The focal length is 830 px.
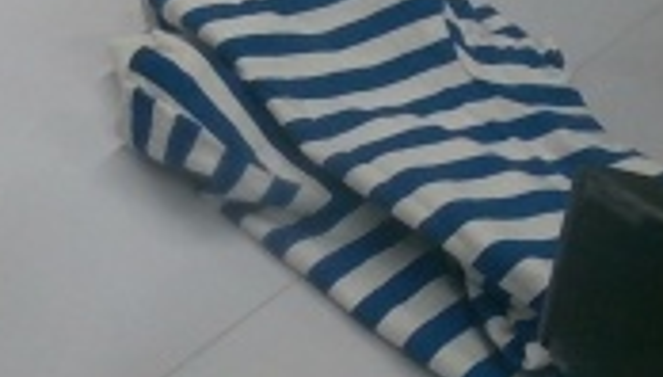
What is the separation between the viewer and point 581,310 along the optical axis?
100mm

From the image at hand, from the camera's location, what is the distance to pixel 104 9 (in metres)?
0.336

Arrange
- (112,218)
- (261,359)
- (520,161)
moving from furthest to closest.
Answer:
(520,161), (112,218), (261,359)

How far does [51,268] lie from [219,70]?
0.276ft

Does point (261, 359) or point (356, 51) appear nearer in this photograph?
point (261, 359)

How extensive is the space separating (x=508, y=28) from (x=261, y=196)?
0.147 m

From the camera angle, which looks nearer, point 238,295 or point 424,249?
point 238,295

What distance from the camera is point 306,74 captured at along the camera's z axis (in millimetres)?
288

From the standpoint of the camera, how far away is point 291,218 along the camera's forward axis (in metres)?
0.273

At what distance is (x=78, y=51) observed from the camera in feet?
1.027

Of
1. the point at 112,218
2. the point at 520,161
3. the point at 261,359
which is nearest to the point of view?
the point at 261,359

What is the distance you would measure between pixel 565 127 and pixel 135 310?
164 millimetres

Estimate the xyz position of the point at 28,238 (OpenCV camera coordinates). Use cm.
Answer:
(-9.3, 1.5, 24.5)

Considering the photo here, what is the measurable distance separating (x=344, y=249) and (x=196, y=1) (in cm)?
9.9

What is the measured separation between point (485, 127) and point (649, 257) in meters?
0.210

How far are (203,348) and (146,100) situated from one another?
0.082 meters

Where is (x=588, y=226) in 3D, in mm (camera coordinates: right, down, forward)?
(28, 5, 98)

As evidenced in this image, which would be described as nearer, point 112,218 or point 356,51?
point 112,218

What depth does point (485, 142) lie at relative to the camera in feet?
0.958

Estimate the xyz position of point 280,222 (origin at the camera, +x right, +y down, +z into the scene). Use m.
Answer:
(-0.017, 0.011, 0.271)

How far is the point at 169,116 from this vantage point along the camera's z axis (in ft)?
0.844

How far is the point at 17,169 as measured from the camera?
0.263m

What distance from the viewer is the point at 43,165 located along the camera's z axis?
10.52 inches
